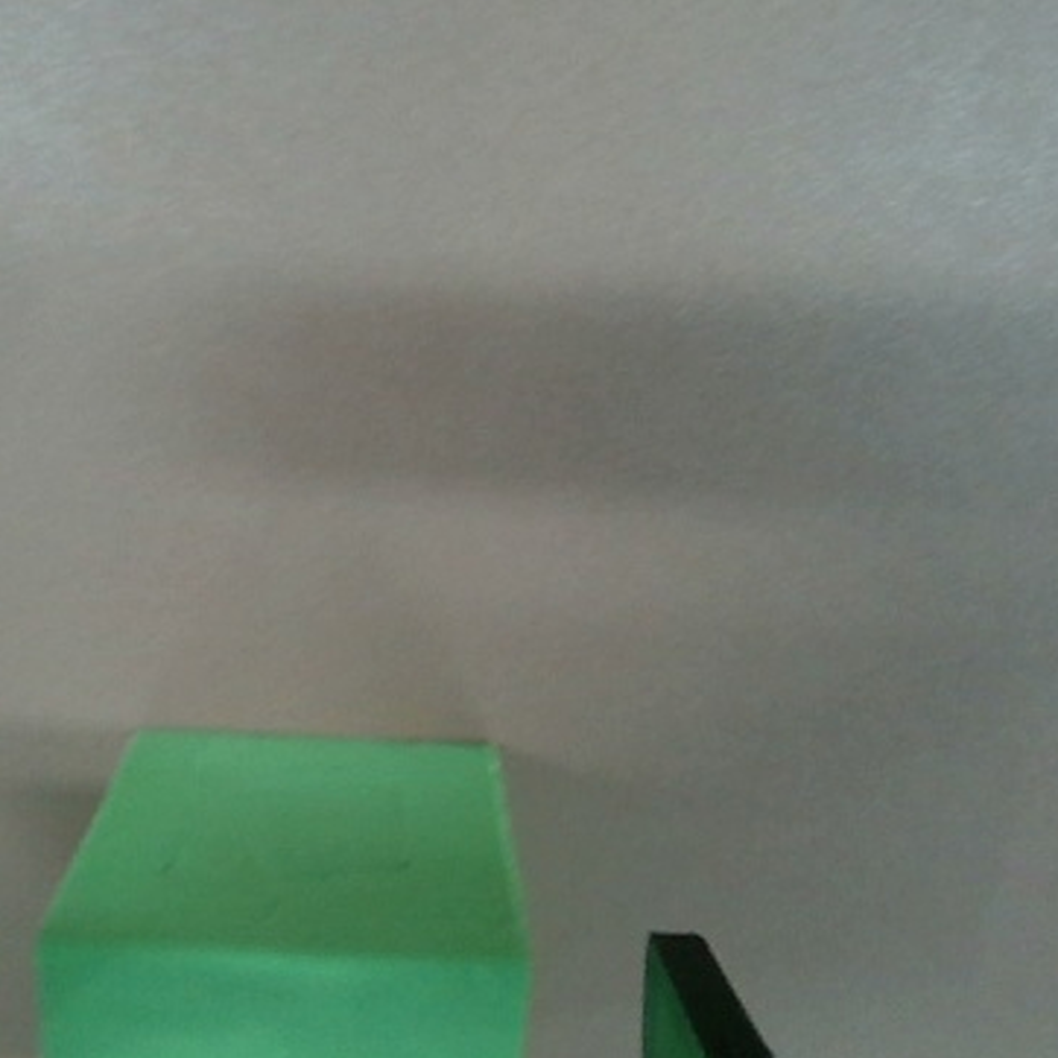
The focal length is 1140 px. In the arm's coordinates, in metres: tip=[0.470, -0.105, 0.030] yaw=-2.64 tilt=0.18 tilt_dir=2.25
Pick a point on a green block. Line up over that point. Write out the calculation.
Green block: pixel (284, 1024)
Going straight down, the gripper lands at: (309, 996)
Gap right in the picture ≈ -0.002 m
Gap up in the picture ≈ 0.011 m, ignoring height (the point only appears below the landing spot because of the viewpoint)
Picture right, in the arm's axes = (cos(yaw), sin(yaw)) = (cos(-2.64), sin(-2.64)) = (-0.877, -0.481)
Picture up, in the arm's axes = (-sin(yaw), cos(yaw)) = (0.481, -0.877)
Move = gap right × picture right + gap up × picture up = -0.002 × (-0.877, -0.481) + 0.011 × (0.481, -0.877) = (0.007, -0.009) m
Goal = tip + move = (0.470, -0.105) + (0.007, -0.009) = (0.477, -0.114) m
Distance to move = √(0.007² + (-0.009)²) = 0.011 m
Lined up before the move (within 0.02 m)? 0.011 < 0.02, so yes
